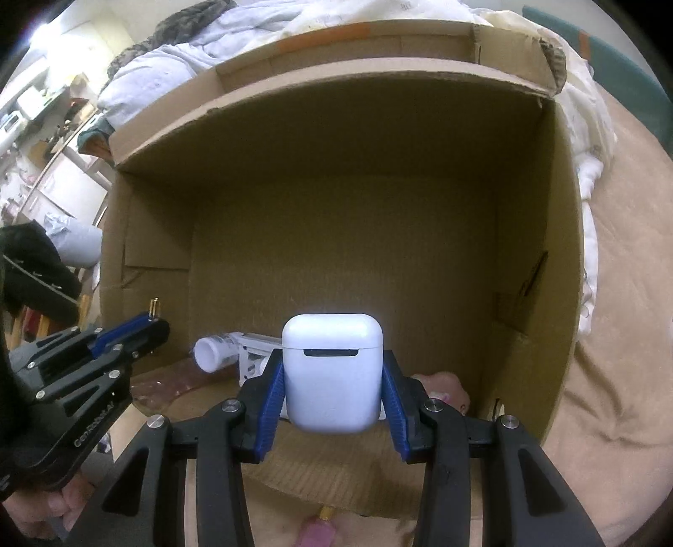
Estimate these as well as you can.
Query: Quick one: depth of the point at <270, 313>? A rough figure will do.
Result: 20 centimeters from the camera.
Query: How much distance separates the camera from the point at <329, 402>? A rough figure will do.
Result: Somewhere near 10 centimeters.
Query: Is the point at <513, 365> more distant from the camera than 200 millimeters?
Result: no
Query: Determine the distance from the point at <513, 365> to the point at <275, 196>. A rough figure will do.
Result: I get 21 centimeters.
